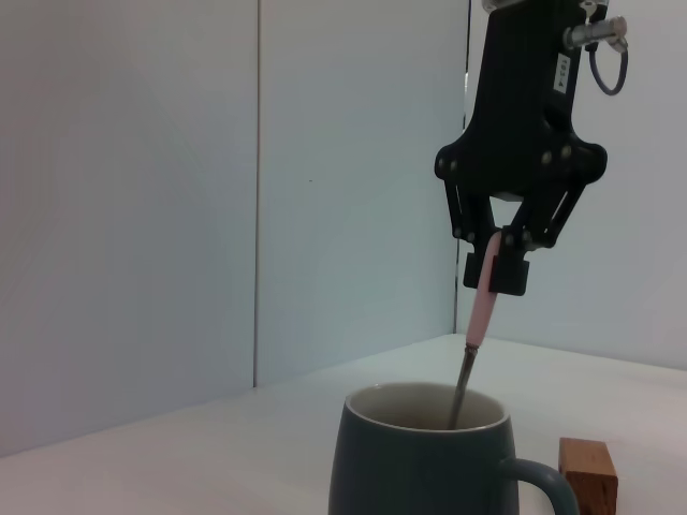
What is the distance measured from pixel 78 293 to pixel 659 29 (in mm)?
735

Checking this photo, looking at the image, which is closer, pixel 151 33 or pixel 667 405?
pixel 151 33

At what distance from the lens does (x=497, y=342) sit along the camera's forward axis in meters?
0.934

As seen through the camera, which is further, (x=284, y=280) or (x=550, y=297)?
(x=550, y=297)

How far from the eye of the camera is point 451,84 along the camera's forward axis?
3.006 ft

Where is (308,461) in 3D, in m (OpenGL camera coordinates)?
(-0.020, -0.149, -0.483)

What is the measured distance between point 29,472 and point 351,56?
1.712 feet

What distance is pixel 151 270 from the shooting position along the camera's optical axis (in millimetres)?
551

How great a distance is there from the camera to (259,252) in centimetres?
64.8

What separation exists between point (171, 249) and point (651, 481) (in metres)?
0.411

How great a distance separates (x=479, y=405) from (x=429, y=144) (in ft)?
1.999

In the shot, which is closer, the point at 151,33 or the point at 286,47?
the point at 151,33

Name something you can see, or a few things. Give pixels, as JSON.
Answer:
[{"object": "pink spoon", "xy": [481, 323]}]

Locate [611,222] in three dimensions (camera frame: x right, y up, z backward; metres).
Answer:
(0.356, 0.049, -0.855)

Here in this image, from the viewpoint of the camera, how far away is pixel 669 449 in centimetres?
52.9

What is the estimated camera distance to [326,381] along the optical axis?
700mm

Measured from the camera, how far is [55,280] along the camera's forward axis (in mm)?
486

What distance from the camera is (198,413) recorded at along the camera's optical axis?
585 millimetres
